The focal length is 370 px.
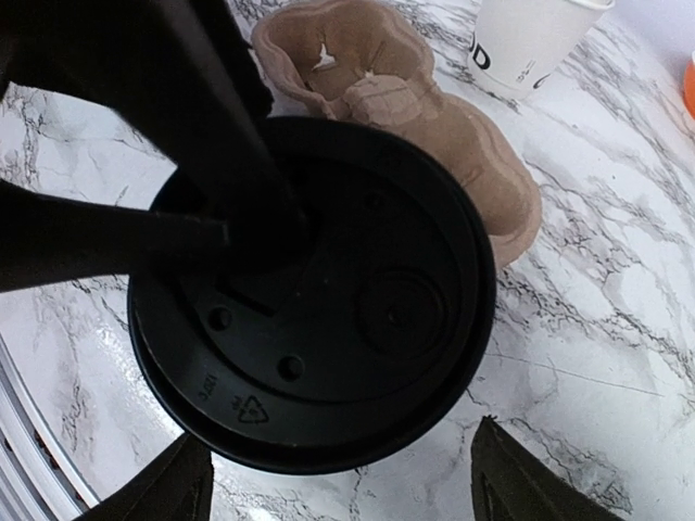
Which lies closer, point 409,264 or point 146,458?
point 409,264

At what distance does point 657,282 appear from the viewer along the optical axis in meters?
0.215

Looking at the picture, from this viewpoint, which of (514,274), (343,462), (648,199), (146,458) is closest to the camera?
(343,462)

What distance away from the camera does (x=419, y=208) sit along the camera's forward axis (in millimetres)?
77

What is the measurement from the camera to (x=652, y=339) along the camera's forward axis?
0.201 metres

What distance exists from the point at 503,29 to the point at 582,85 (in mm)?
142

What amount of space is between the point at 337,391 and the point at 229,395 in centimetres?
2.1

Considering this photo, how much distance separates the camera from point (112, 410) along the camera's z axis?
0.550 ft

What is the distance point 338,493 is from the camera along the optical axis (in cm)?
16.4

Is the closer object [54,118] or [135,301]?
[135,301]

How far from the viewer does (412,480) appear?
168 millimetres

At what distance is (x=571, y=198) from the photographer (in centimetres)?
23.1

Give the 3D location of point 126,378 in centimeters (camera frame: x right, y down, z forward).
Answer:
(-11.5, 6.6, 17.4)

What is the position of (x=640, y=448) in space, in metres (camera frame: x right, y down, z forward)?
(0.206, 0.131, 0.175)

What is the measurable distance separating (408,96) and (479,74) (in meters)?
0.107

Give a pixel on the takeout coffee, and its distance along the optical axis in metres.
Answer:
(358, 326), 0.071 metres

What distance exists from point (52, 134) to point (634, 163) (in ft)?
1.587

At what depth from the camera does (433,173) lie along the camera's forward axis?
78 mm
